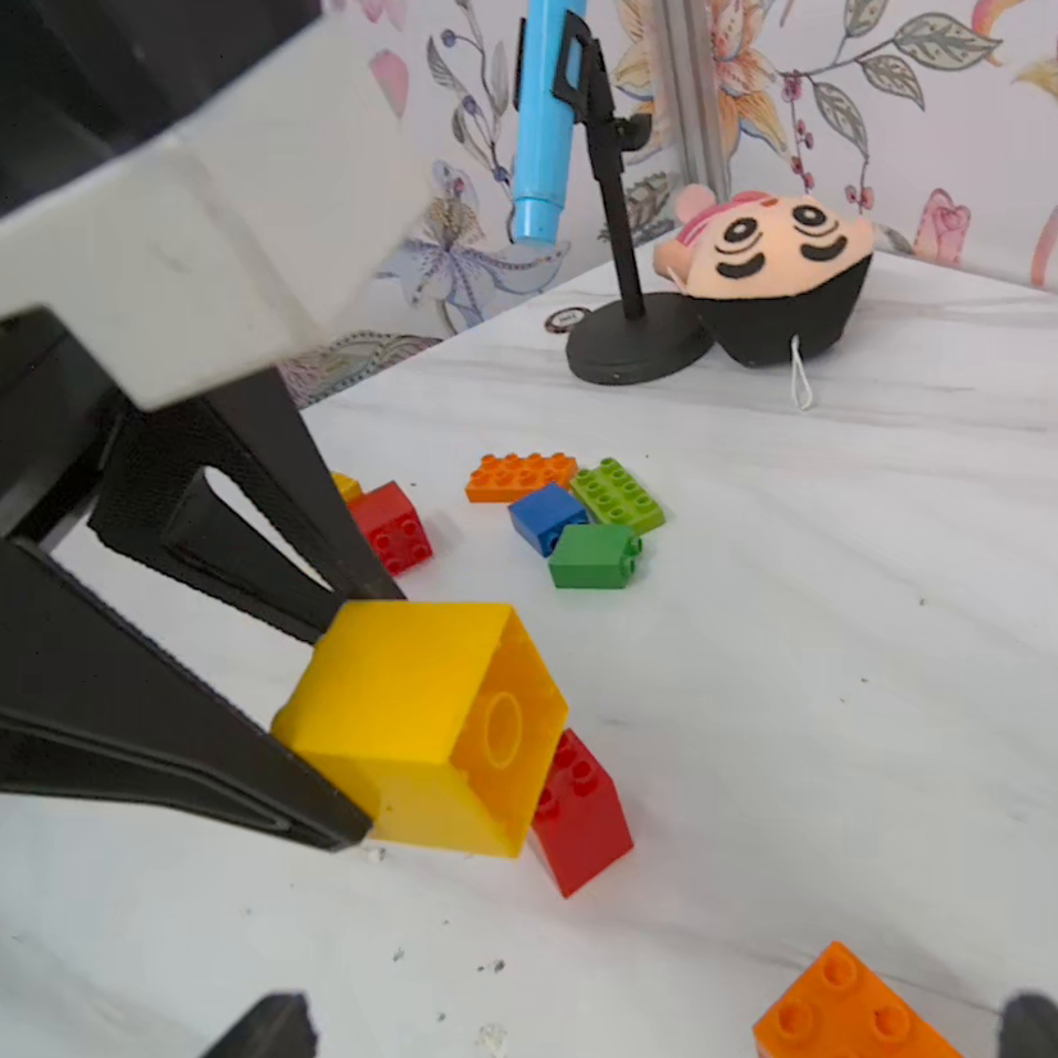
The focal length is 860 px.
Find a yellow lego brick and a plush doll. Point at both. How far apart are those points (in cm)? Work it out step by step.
Yellow lego brick: at (426, 711), depth ≈ 14.0 cm
Plush doll: at (768, 262), depth ≈ 52.5 cm
Difference across the image ≈ 22.5 cm
Depth difference = 52.5 - 14.0 = 38.5 cm
Distance = √(difference across the image² + depth difference²) = √(22.5² + 38.5²) = 44.6 cm
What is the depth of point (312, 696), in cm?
15.0
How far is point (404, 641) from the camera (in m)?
0.152
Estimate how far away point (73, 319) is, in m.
0.076
